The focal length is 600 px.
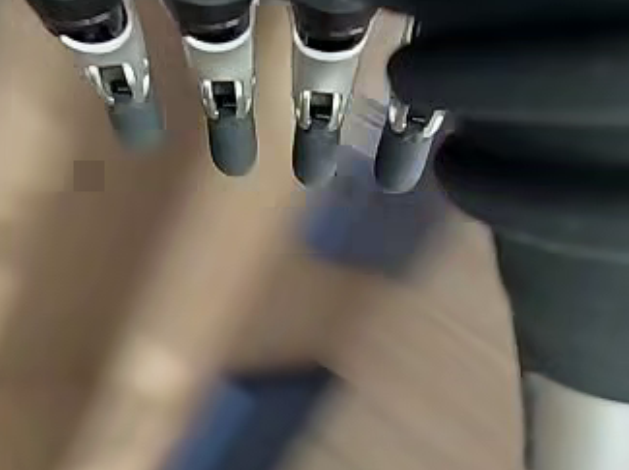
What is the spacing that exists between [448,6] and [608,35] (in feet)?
0.049

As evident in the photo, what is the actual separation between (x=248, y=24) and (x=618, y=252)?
115mm

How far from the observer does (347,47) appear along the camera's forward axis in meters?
0.155

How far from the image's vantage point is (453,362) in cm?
64.9

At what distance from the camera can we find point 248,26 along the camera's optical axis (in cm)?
15.3

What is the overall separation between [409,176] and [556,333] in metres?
0.131

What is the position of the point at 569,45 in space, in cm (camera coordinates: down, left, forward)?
(-1.6, -2.1, 5.5)

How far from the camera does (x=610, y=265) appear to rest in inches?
2.48

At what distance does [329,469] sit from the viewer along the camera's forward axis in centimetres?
72.2

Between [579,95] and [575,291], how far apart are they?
0.070 ft

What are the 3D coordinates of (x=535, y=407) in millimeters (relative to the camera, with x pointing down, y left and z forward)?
(22, -28, 78)

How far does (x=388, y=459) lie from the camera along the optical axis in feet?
2.199

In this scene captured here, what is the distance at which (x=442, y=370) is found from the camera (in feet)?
2.151

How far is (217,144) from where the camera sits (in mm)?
192

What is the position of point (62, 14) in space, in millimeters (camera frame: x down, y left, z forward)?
(-41, 48, 119)

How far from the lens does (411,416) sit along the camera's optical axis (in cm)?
66.6
